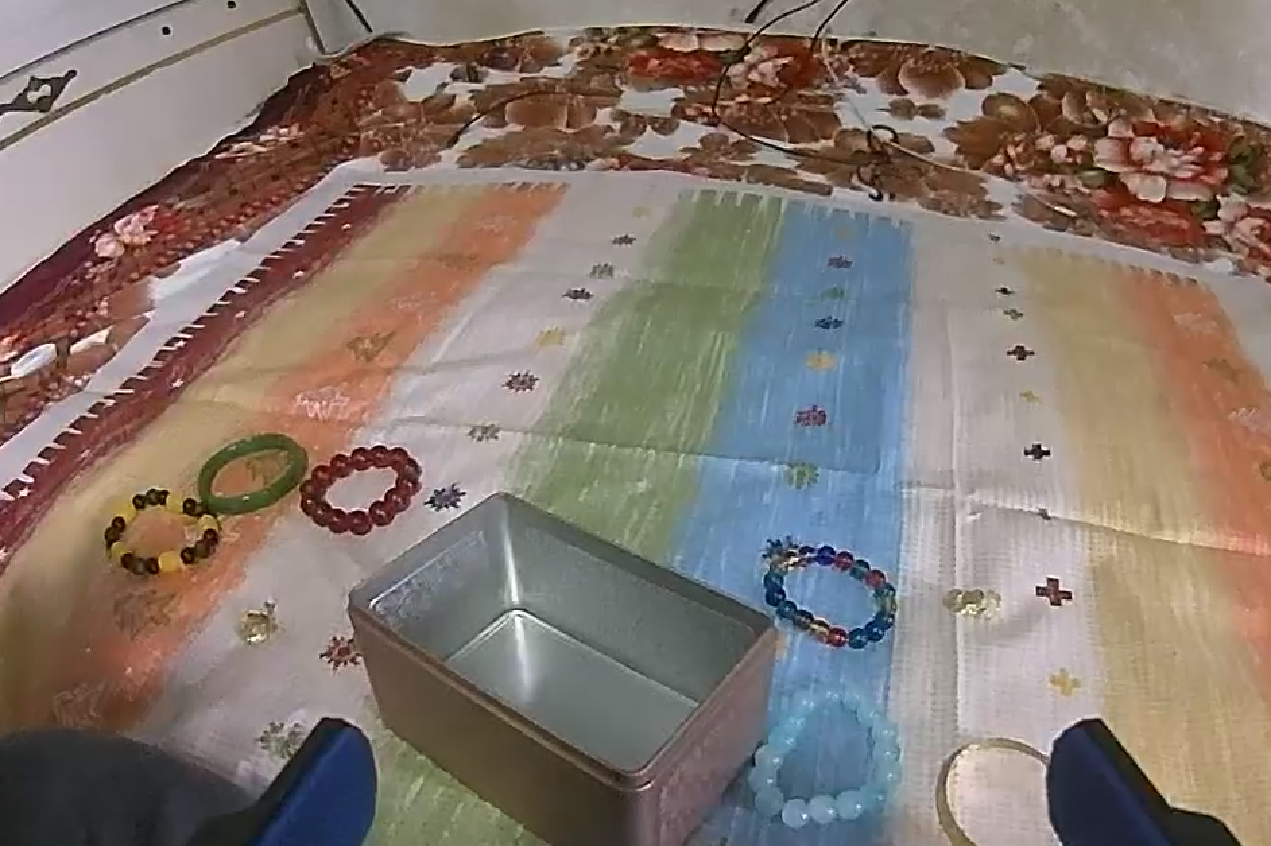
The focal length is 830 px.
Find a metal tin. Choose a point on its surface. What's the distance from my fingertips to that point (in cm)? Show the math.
Where the fingertips would meet: at (723, 729), depth ≈ 12.9 cm
Metal tin: at (593, 690), depth ≈ 35.3 cm
Ahead = object depth - fingertip depth = 35.3 - 12.9 = 22.4 cm
Right of the fingertips ≈ -5.5 cm
Down from the fingertips ≈ 4.6 cm
Total distance = sqrt(ahead^2 + right^2 + down^2) = sqrt(22.4^2 + (-5.5)^2 + 4.6^2) = 23.5 cm
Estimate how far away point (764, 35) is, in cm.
106.7
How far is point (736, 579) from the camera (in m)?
0.407
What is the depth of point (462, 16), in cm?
115.9
